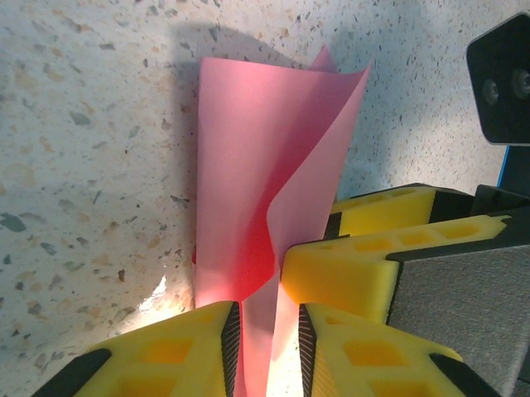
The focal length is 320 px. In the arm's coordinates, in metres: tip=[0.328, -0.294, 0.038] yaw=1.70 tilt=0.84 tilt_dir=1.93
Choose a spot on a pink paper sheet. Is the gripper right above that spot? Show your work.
Pink paper sheet: pixel (277, 124)
Going straight down, the gripper lands at: (219, 286)
Gap right in the image ≈ 0.026 m
Gap up in the image ≈ 0.052 m
Image right, in the arm's axes = (cos(yaw), sin(yaw)) = (cos(1.70), sin(1.70)) = (-0.129, 0.992)
Image up, in the arm's axes = (-sin(yaw), cos(yaw)) = (-0.992, -0.129)
Move = gap right * image right + gap up * image up = 0.026 * (-0.129, 0.992) + 0.052 * (-0.992, -0.129) = (-0.055, 0.019) m
New position = tip + move = (0.328, -0.294) + (-0.055, 0.019) = (0.273, -0.275) m
Length of the move = sqrt((-0.055)^2 + 0.019^2) = 0.058 m
Lined up (within 0.02 m)? 0.058 >= 0.02, so no
